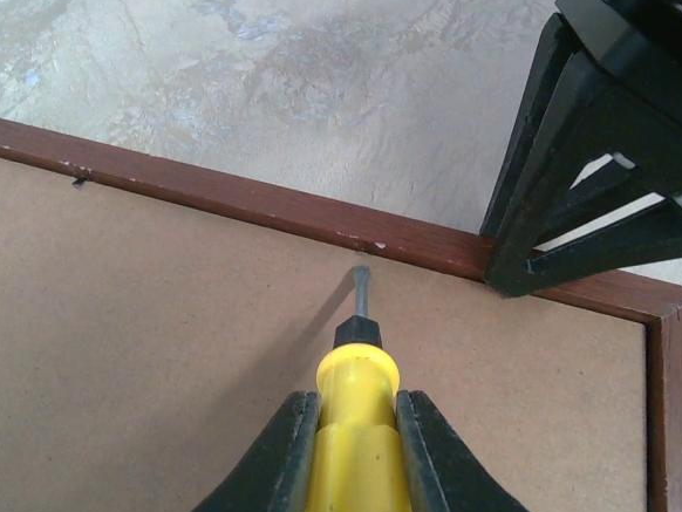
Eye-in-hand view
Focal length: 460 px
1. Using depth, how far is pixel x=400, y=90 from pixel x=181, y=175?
11.6 cm
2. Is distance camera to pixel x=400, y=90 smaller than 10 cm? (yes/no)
no
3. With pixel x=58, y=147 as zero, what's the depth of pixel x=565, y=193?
-8.5 cm
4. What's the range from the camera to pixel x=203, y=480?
14.0 cm
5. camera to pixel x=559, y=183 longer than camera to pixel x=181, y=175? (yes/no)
no
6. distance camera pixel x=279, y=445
6.7 cm
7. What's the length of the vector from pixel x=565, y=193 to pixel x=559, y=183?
0.4 cm
